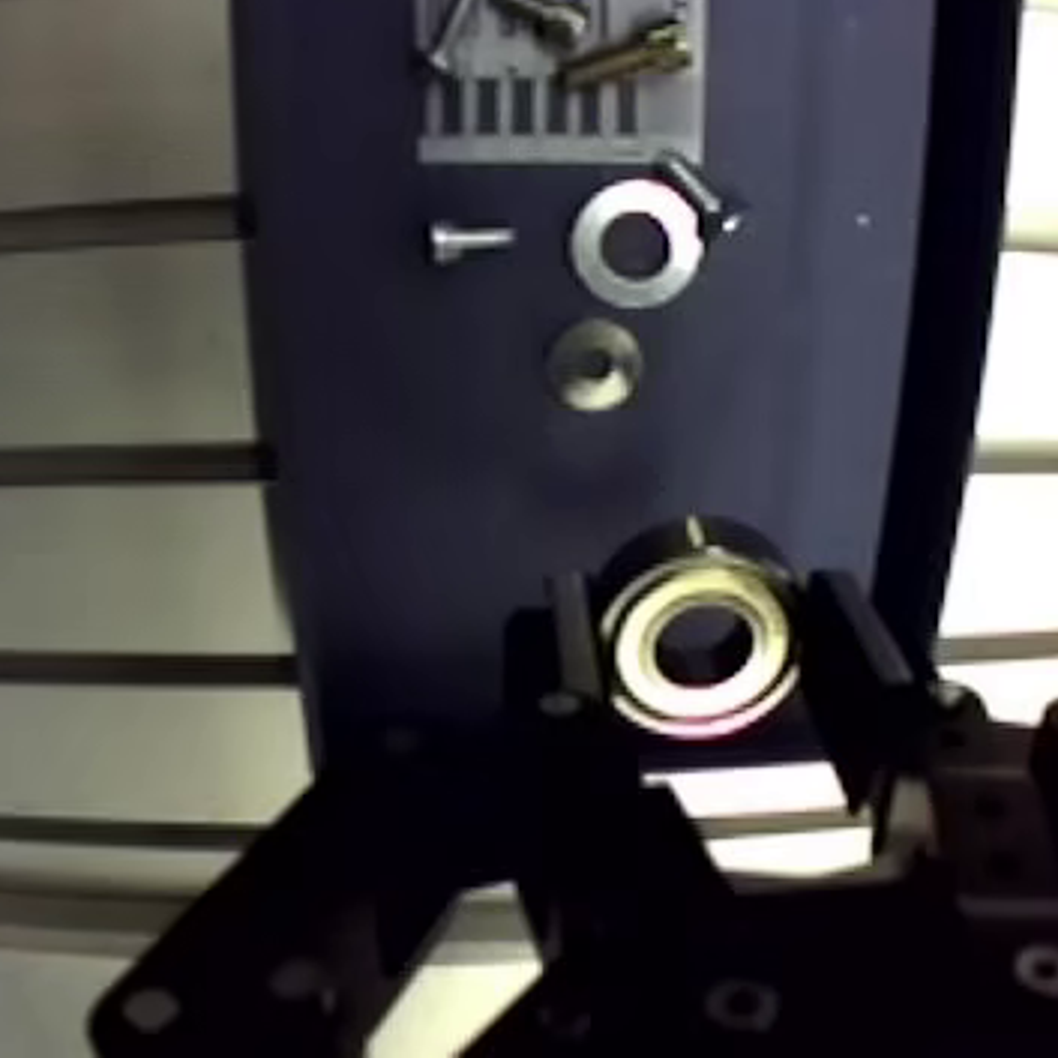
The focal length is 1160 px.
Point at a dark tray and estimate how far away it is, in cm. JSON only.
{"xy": [349, 382], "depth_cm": 21.4}
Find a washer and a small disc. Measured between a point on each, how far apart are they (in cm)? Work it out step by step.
Washer: pixel (588, 241), depth ≈ 20.0 cm
Small disc: pixel (588, 367), depth ≈ 21.3 cm
Gap across the image ≈ 2.1 cm
Depth gap = 21.3 − 20.0 = 1.3 cm
Straight-line distance = √(gap across the image² + depth gap²) = √(2.1² + 1.3²) = 2.5 cm
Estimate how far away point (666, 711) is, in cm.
17.9
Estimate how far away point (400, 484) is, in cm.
22.4
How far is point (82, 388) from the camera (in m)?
0.218
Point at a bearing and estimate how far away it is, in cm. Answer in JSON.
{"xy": [636, 651], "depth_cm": 17.5}
